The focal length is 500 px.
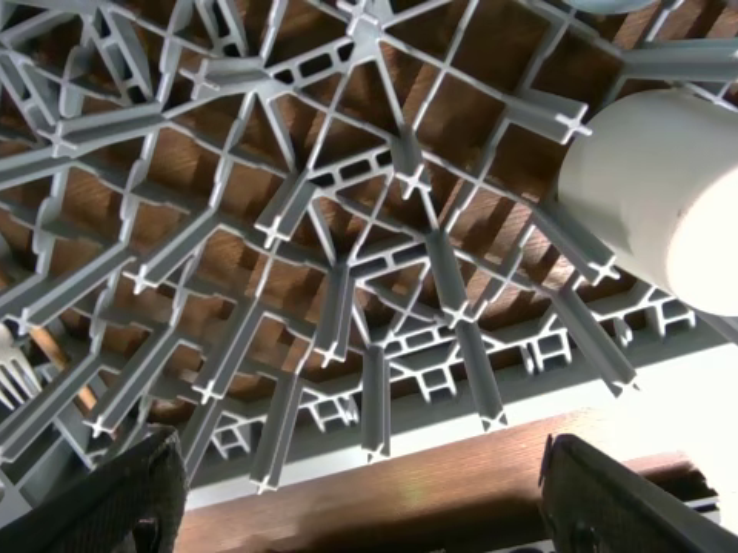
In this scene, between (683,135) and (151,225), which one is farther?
(151,225)

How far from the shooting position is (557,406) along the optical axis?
0.280m

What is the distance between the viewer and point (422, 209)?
0.255 m

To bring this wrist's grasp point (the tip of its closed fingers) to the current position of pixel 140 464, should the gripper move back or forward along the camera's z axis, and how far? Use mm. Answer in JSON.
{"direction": "back", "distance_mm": 18}

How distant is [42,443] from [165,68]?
23.4 centimetres

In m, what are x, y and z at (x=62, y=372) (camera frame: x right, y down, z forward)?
(-0.169, 0.053, 0.272)

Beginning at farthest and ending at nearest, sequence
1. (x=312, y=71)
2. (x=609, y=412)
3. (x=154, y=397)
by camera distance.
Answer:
(x=609, y=412) > (x=154, y=397) > (x=312, y=71)

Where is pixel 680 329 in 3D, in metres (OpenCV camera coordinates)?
(0.170, 0.029, 0.272)

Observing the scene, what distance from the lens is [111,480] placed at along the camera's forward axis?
2.75 inches

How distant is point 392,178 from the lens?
0.790ft

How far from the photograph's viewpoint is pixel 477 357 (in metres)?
0.244

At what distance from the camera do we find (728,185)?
0.148m

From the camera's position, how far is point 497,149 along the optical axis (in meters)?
0.248

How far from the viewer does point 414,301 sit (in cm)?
25.9

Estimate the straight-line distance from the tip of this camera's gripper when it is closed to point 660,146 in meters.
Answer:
0.153

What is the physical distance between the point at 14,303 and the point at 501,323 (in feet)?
0.847

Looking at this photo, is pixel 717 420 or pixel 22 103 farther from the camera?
pixel 717 420

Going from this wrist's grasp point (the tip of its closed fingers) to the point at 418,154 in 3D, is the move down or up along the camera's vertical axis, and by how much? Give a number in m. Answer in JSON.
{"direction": "up", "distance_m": 0.079}

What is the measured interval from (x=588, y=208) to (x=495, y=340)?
0.323 ft

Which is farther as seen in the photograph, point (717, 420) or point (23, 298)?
point (717, 420)

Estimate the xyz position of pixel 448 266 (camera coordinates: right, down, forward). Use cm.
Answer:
(3.4, -0.4, 21.5)

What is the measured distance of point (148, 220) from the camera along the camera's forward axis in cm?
27.0

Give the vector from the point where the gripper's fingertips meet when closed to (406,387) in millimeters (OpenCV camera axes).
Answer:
(24, 32, 207)

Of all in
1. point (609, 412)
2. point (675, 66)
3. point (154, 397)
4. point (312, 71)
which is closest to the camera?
point (675, 66)

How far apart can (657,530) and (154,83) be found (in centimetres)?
25.3

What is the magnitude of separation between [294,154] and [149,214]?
91mm

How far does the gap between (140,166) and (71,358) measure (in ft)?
0.414
